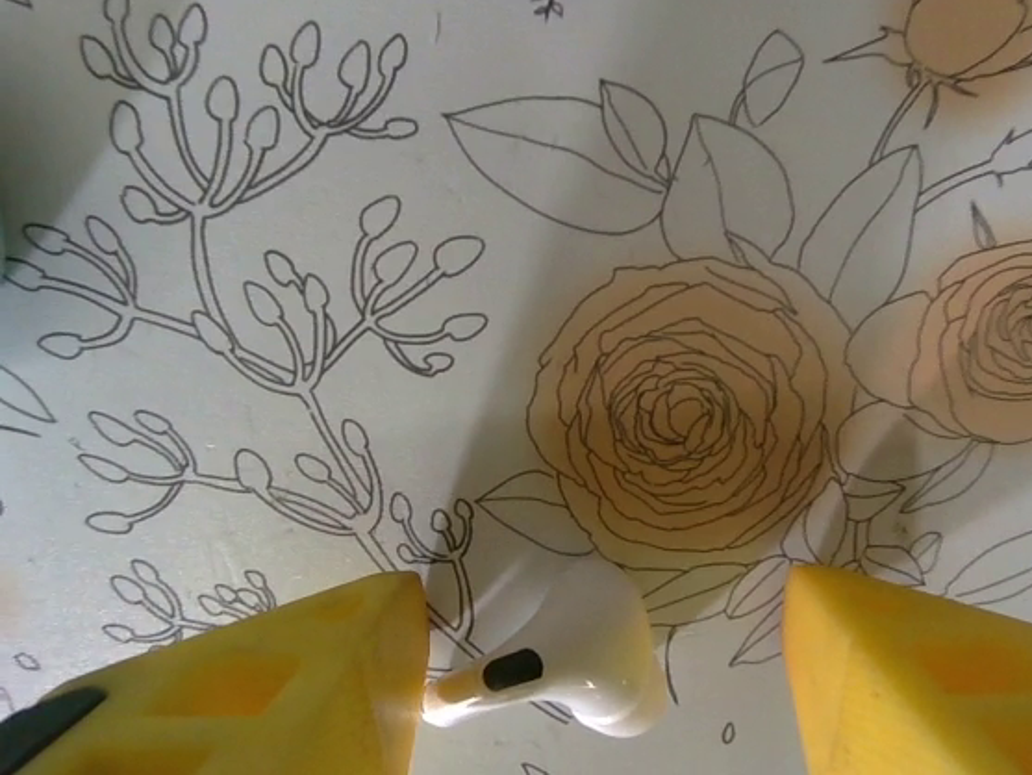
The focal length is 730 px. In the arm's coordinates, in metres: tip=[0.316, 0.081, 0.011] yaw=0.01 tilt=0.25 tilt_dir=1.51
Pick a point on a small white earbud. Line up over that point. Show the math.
Small white earbud: at (556, 649)
Going straight down, the gripper lands at: (607, 605)
Offset right in the picture ≈ -0.007 m
Offset up in the picture ≈ -0.001 m
Picture right, in the arm's axes = (cos(yaw), sin(yaw)) = (cos(0.01), sin(0.01)) = (1.000, 0.010)
Picture up, in the arm's axes = (-sin(yaw), cos(yaw)) = (-0.010, 1.000)
Move = offset right × picture right + offset up × picture up = -0.007 × (1.000, 0.010) + (-0.001) × (-0.010, 1.000) = (-0.007, -0.001) m
Goal = tip + move = (0.316, 0.081) + (-0.007, -0.001) = (0.309, 0.080) m
Distance to move = √((-0.007)² + (-0.001)²) = 0.007 m
Lined up to begin with (within 0.02 m)? 0.007 < 0.02, so yes
